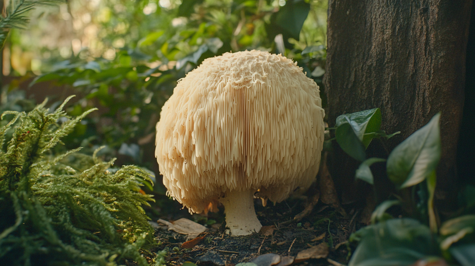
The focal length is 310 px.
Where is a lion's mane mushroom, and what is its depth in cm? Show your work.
Position in the image: (240, 134)
Opposite edges: (179, 201), (300, 69)
Apparent size = √((300 - 179)² + (201 - 69)²) = 179 px
True size ≈ 17.1 cm
Distance = focal length × true size / apparent size = 310 × 17.1 / 179 = 29.6 cm
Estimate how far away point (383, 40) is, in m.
0.312
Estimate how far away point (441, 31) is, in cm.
28.2
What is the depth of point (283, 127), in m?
0.287
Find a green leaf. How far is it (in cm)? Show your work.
Position in the image: (415, 155)
Opposite edges: (395, 183), (439, 113)
Apparent size = √((439 - 395)² + (183 - 113)²) = 83 px
True size ≈ 5.9 cm
Distance = focal length × true size / apparent size = 310 × 5.9 / 83 = 22.0 cm
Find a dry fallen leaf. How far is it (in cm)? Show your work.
Position in the image: (185, 227)
Opposite edges: (158, 221), (204, 231)
Apparent size = √((204 - 158)² + (231 - 221)²) = 47 px
True size ≈ 5.5 cm
Distance = focal length × true size / apparent size = 310 × 5.5 / 47 = 36.3 cm
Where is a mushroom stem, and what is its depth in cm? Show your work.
Position in the image: (240, 212)
Opposite edges: (234, 190), (247, 234)
Apparent size = √((247 - 234)² + (234 - 190)²) = 46 px
True size ≈ 4.9 cm
Distance = focal length × true size / apparent size = 310 × 4.9 / 46 = 33.0 cm
